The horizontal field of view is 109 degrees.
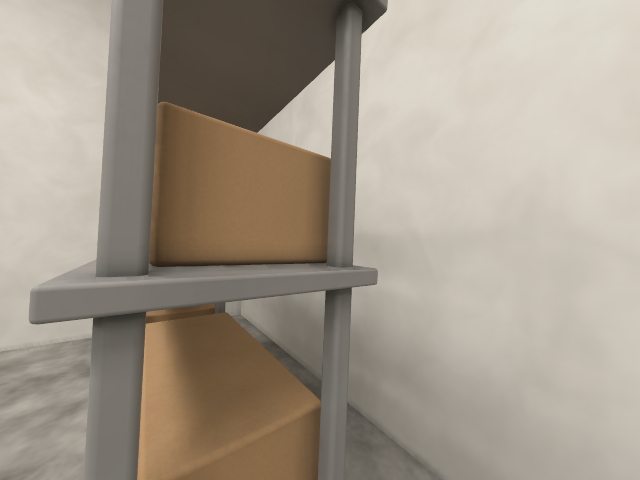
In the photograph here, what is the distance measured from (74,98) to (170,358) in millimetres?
3164

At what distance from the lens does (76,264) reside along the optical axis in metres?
2.29

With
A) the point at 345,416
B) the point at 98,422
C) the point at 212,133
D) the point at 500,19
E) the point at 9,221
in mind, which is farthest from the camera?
the point at 9,221

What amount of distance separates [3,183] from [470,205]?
3.63 metres

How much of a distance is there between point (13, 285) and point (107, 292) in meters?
3.21

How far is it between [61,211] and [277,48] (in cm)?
298.9

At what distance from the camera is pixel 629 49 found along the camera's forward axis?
2.250 feet

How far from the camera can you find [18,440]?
1.16 m

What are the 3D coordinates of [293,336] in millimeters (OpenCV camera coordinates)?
(-249, 905, 2131)

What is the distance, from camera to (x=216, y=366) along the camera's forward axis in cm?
57.3

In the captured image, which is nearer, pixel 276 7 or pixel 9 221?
pixel 276 7

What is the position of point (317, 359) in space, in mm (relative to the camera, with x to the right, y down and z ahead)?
(-20, 961, 1827)

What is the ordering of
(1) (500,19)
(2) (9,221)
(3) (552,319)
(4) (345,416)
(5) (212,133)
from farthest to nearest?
(2) (9,221) → (1) (500,19) → (3) (552,319) → (4) (345,416) → (5) (212,133)

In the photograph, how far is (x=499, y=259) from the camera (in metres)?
0.92

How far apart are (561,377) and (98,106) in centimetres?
398.3

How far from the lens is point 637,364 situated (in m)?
0.65

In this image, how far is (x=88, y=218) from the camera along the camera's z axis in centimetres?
234.0

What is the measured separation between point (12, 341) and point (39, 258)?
76.0 centimetres

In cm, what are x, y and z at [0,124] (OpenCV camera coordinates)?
(-281.5, -101.8, 200.1)

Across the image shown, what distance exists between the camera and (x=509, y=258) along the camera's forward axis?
0.89m

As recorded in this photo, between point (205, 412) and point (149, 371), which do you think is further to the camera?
point (149, 371)

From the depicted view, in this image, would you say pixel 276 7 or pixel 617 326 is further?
pixel 617 326

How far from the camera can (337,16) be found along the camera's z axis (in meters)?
0.42
